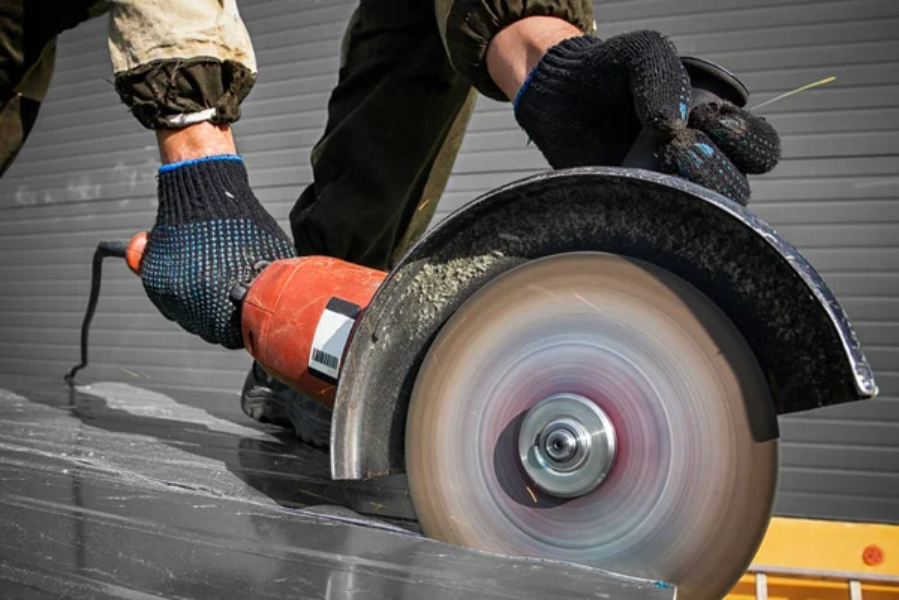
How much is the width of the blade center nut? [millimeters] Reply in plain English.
Just about 54 millimetres.
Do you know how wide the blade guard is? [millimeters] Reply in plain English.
258 millimetres, roughly.
